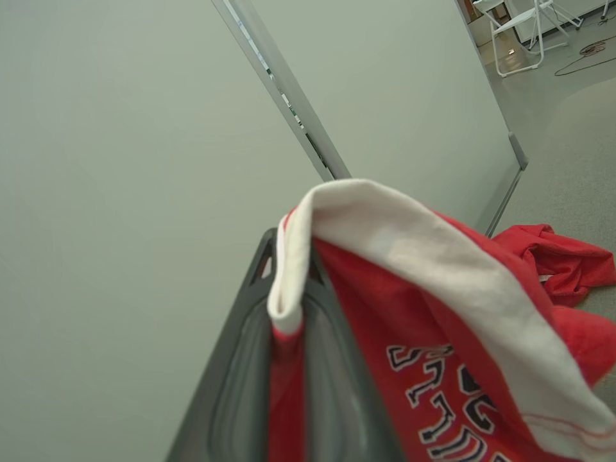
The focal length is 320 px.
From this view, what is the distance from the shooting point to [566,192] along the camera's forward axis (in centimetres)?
67.0

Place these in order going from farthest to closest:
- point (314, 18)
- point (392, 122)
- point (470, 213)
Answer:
point (470, 213), point (392, 122), point (314, 18)

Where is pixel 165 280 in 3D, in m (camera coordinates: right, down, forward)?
(-0.233, 0.081, 0.495)

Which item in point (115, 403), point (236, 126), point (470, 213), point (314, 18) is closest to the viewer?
point (115, 403)

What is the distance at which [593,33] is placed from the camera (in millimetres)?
2721

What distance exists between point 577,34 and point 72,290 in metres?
4.221

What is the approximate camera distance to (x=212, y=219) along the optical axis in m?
0.554

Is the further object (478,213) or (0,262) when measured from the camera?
(478,213)

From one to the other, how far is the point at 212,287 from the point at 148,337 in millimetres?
129

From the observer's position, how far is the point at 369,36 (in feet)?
2.794

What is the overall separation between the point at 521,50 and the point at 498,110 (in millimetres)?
2979

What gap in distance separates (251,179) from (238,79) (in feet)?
0.649

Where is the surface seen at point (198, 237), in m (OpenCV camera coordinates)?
(-0.192, 0.010, 0.536)

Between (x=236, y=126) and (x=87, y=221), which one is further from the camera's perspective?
(x=236, y=126)

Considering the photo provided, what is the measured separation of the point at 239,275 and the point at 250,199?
0.151 m

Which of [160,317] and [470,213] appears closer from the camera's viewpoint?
[160,317]

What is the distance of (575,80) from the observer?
2213 mm

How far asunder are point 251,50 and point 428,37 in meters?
0.714

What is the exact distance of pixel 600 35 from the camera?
2.610m

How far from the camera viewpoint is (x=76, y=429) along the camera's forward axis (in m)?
0.404

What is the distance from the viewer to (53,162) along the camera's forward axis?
0.394m

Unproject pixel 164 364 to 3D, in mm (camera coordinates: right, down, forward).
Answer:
(-232, 216, 489)

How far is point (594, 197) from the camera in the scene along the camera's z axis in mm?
609
